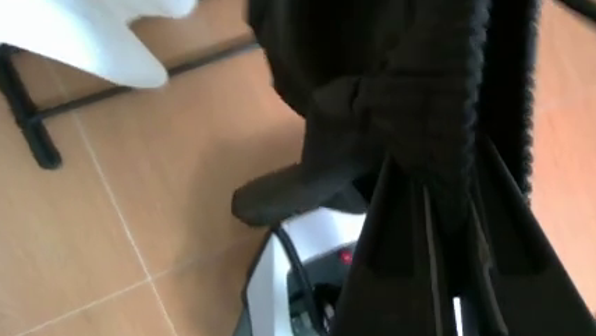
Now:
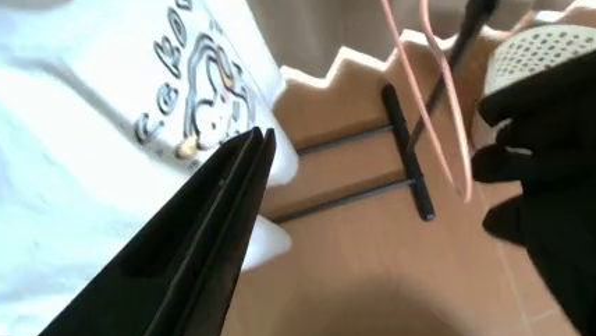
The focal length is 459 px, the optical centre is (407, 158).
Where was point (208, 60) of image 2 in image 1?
out of view
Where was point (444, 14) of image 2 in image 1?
out of view
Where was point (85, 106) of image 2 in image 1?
out of view
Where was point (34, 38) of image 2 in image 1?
out of view
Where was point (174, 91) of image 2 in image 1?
out of view
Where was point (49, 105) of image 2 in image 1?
out of view
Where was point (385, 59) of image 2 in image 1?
out of view
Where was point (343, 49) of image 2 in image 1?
out of view
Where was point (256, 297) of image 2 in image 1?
[169, 148]
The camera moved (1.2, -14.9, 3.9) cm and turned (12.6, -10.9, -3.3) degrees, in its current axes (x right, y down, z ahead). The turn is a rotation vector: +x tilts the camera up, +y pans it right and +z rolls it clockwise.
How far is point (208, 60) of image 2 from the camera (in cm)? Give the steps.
Same point in image 1: out of view, so can't triangulate
Depth by eye: about 48.4 cm
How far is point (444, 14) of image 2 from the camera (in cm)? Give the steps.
Same point in image 1: out of view, so can't triangulate
Depth by eye: about 118.6 cm
